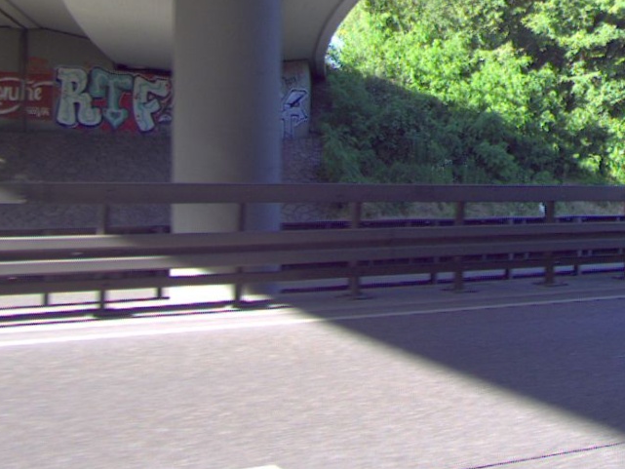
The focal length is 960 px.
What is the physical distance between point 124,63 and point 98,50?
95cm

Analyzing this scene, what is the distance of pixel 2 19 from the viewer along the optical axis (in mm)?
29709

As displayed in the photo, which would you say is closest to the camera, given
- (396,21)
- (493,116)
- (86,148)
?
(86,148)

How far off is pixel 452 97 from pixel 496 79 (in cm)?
181

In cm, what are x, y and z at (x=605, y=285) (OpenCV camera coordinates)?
(329, 54, 1064)

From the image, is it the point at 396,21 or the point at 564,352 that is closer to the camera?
the point at 564,352

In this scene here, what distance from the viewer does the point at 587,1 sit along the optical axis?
115 ft

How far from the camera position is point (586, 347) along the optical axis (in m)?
7.32

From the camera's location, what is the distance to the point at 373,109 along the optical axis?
1387 inches

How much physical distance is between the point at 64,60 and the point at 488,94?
46.6 ft

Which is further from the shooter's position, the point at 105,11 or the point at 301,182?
the point at 105,11

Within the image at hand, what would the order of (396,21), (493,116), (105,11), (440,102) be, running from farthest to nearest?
(396,21)
(440,102)
(493,116)
(105,11)

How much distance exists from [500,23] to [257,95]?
99.8ft

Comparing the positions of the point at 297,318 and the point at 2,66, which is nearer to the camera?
the point at 297,318

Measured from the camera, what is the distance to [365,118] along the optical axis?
3296cm

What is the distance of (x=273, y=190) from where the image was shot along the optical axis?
9.49 m

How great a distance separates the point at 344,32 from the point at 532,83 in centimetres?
1216

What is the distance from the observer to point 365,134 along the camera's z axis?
32732mm

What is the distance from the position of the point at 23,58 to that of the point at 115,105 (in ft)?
10.3

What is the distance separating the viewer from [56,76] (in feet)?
100

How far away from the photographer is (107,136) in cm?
3021

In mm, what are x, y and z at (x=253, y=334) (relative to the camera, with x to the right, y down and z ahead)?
(-451, 754, 7708)

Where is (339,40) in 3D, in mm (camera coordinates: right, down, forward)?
(1073, -7183, 36612)
